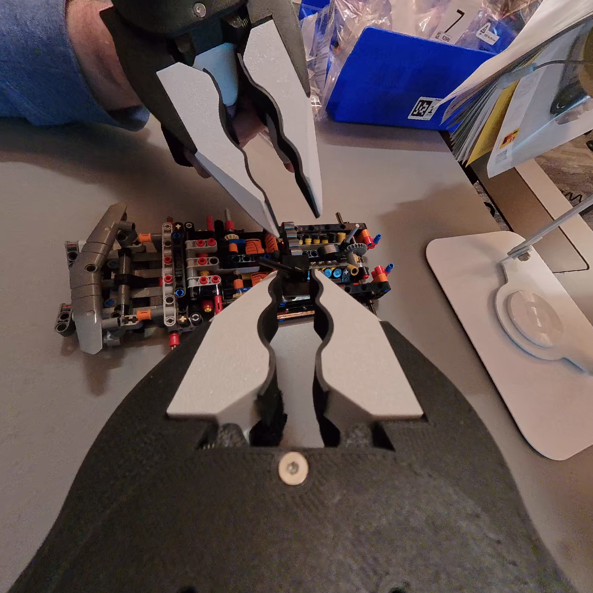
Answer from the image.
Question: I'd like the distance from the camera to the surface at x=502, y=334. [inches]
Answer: Its depth is about 9.9 inches.

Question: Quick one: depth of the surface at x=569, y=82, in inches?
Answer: The depth is 9.1 inches.

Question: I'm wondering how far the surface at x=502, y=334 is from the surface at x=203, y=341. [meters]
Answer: ~0.293 meters

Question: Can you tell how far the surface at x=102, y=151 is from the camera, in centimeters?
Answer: Close to 25.0 centimeters.

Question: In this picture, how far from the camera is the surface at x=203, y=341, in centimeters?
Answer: The camera is 8.5 centimeters from the surface at x=203, y=341.

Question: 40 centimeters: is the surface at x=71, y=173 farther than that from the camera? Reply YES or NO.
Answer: NO

